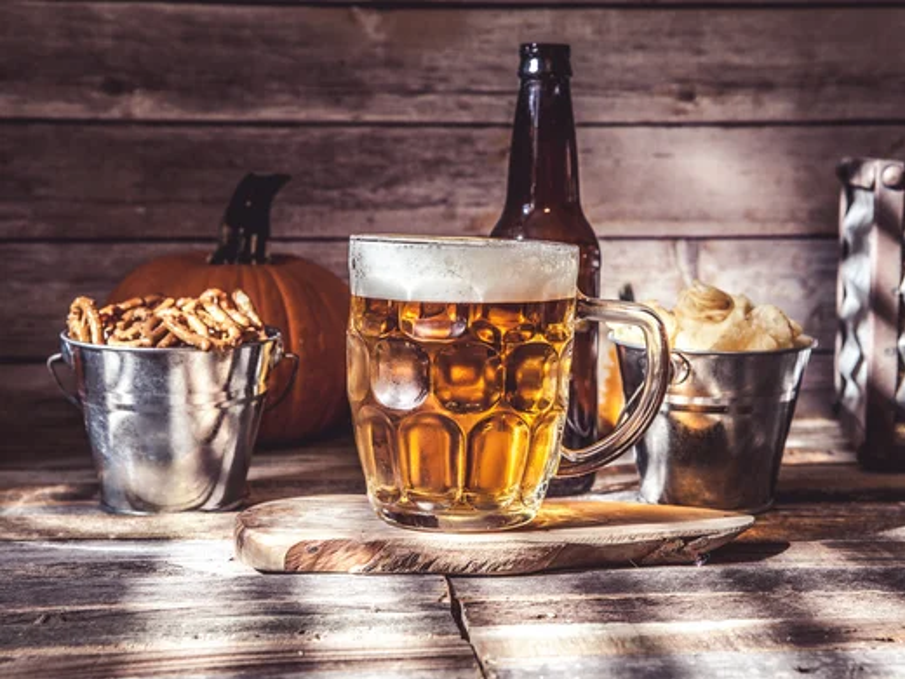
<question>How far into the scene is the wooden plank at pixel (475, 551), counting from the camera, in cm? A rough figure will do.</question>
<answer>86 cm</answer>
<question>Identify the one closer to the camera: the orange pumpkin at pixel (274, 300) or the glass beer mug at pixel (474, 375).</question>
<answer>the glass beer mug</answer>
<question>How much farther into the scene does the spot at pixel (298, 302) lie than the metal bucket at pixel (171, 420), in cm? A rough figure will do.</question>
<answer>18 cm</answer>
